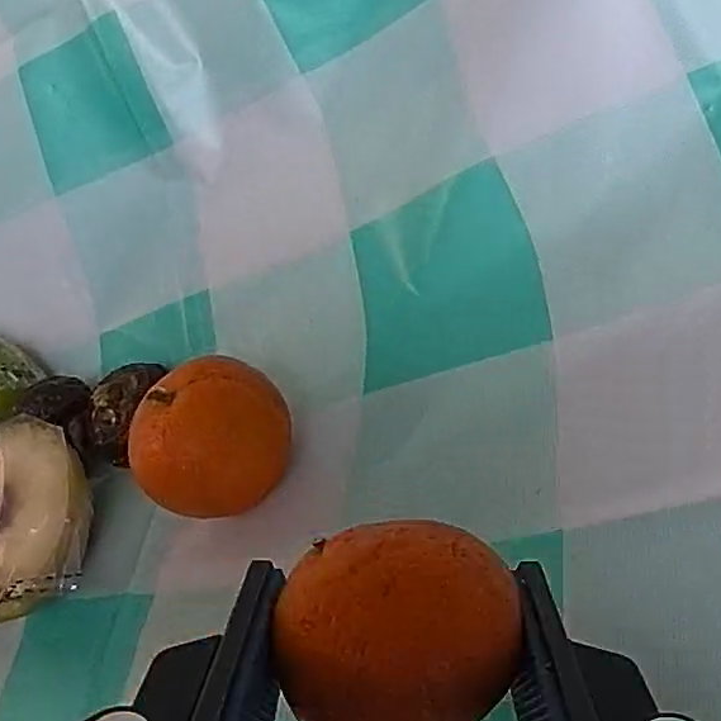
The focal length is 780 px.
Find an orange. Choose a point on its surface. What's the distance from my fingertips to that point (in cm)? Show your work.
Where the fingertips would meet: pixel (400, 609), depth ≈ 12.9 cm
Orange: pixel (209, 437), depth ≈ 19.3 cm
Ahead = object depth − fingertip depth = 19.3 − 12.9 = 6.4 cm
Right of the fingertips ≈ -4.8 cm
Down from the fingertips ≈ -2.6 cm
Straight-line distance = √(ahead² + right² + down²) = √(6.4² + (-4.8)² + (-2.6)²) = 8.4 cm
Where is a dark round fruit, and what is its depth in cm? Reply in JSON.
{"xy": [110, 420], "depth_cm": 24.1}
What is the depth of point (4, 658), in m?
0.213
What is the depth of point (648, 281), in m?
0.187
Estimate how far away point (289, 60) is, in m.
0.238
